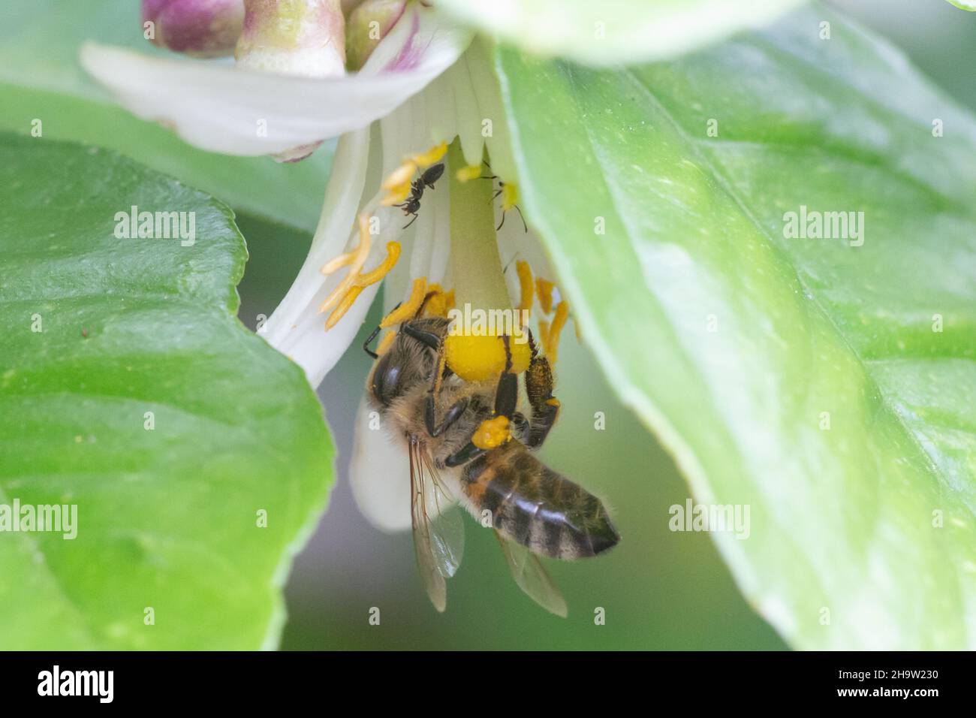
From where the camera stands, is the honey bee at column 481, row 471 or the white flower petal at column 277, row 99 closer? white flower petal
